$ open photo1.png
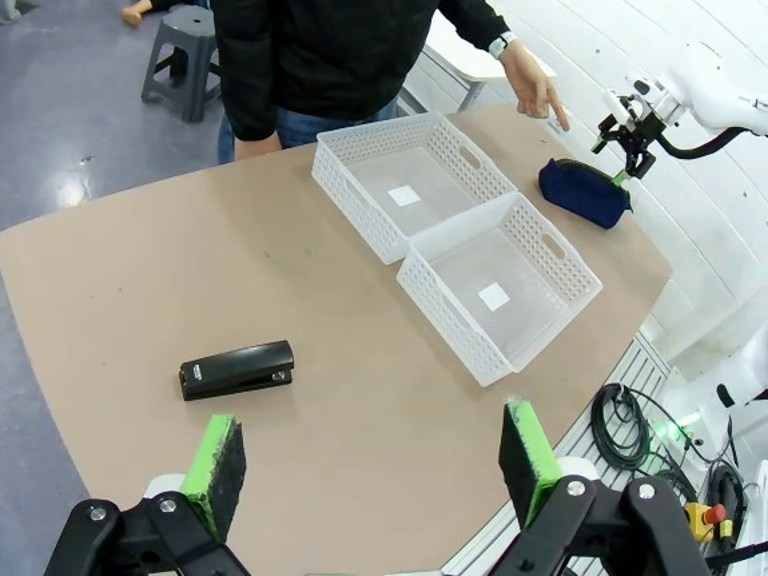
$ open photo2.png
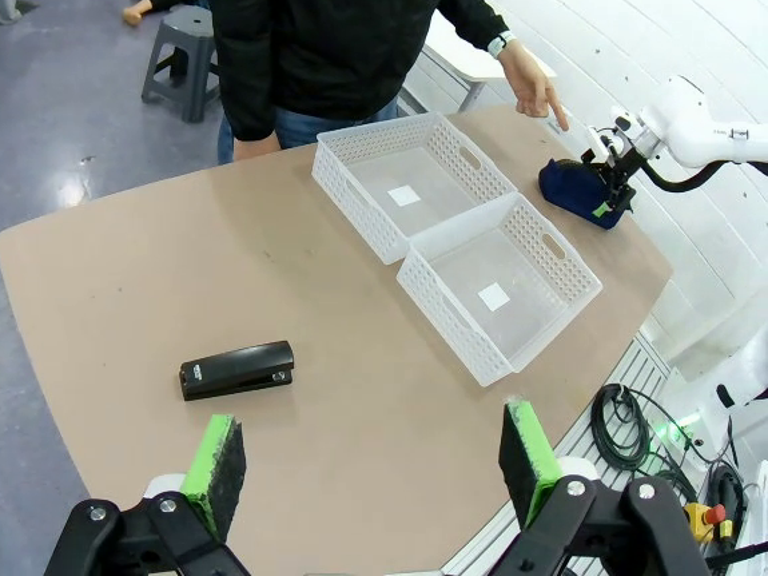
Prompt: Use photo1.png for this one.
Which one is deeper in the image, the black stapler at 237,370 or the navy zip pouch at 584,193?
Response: The navy zip pouch

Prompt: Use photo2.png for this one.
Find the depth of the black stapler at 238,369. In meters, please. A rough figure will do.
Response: 0.47 m

